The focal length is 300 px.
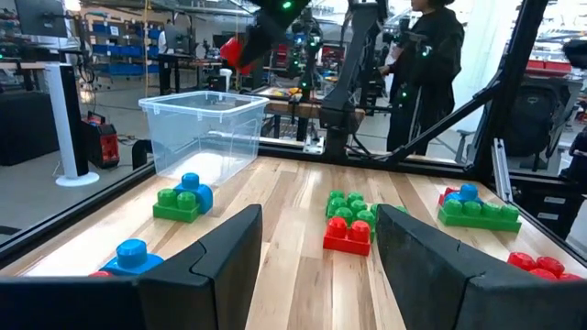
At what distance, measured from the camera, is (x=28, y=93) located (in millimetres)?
2792

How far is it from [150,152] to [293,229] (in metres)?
0.407

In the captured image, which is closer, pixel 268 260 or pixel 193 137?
pixel 268 260

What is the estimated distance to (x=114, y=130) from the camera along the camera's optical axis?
2.745m

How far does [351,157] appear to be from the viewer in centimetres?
76.4

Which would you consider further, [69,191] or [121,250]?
[69,191]

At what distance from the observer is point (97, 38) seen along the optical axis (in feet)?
14.600

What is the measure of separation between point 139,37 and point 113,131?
2595 mm

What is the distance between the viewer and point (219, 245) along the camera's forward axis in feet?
0.238

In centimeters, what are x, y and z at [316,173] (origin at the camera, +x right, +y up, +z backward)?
(5.0, -1.4, -68.9)

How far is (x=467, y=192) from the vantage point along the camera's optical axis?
0.526 m

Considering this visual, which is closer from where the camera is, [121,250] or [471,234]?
[121,250]

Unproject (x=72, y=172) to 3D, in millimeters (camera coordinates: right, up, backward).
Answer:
(-1820, -42, -2407)

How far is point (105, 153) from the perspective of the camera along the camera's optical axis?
2710 mm

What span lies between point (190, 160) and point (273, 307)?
356mm

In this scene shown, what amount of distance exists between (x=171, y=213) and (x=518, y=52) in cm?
75.6

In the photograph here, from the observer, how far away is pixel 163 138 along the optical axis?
554mm

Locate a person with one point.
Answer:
(426, 55)
